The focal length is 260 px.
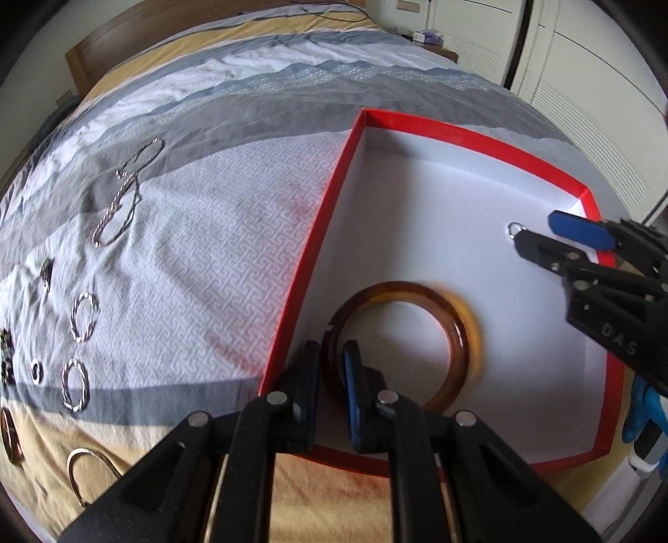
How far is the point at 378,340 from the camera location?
12.4 centimetres

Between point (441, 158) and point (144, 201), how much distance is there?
0.250m

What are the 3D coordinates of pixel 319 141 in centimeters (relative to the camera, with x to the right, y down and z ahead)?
(-0.9, -11.6, 19.1)

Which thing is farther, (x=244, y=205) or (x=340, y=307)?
(x=244, y=205)

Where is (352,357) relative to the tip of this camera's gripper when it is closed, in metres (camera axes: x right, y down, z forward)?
(0.009, -0.004, -0.031)

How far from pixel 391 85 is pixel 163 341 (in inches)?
14.40

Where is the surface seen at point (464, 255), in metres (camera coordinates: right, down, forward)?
(0.084, -0.016, 0.144)

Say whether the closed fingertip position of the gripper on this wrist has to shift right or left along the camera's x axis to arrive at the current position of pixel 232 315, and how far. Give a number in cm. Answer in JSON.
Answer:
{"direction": "left", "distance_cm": 5.2}

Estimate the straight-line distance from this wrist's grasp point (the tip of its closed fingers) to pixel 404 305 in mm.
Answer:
45

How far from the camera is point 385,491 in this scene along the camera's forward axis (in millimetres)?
88

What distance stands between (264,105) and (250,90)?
0.080 meters

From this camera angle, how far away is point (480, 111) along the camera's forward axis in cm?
24.1

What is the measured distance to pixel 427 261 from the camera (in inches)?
5.62

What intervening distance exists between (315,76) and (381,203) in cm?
27.7

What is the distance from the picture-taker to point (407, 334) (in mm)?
125

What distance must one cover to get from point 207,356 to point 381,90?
329 mm

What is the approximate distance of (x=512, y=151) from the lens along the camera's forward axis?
0.448ft

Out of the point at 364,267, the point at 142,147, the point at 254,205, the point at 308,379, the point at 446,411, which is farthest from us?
the point at 142,147

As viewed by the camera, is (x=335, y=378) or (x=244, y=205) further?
(x=244, y=205)

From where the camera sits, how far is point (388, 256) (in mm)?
144

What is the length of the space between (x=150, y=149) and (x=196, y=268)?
0.674ft

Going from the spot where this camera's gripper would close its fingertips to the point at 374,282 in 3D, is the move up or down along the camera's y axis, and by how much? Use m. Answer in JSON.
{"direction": "up", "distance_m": 0.034}

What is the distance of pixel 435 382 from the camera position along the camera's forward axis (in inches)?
4.51

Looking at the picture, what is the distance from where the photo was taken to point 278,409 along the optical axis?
0.234 feet

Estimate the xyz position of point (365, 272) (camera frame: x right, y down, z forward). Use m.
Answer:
(0.019, -0.005, 0.139)

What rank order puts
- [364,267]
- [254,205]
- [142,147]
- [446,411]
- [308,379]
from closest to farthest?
[308,379] → [446,411] → [364,267] → [254,205] → [142,147]

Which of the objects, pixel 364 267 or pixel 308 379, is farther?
pixel 364 267
